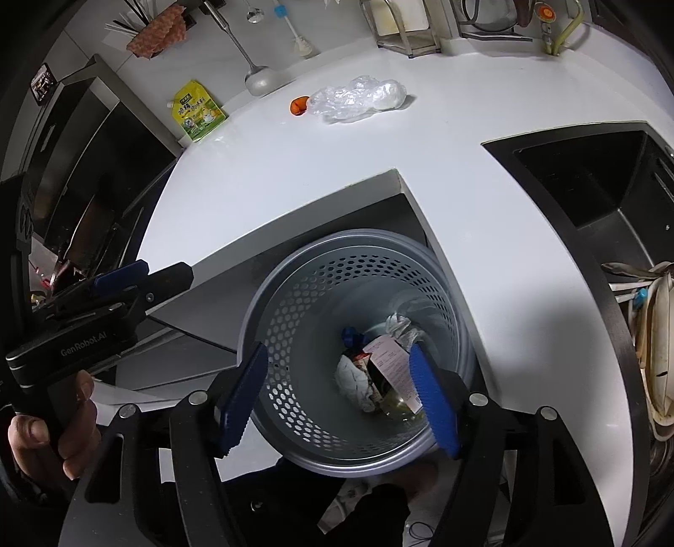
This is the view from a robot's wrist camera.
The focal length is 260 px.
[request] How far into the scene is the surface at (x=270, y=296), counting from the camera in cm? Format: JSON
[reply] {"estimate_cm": 32.2}
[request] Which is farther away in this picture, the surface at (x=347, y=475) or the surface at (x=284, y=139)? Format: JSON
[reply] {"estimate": "surface at (x=284, y=139)"}
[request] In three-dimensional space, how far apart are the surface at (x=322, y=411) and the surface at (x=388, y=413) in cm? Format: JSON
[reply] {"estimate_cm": 12.4}
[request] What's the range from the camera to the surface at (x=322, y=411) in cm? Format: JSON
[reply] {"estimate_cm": 35.6}
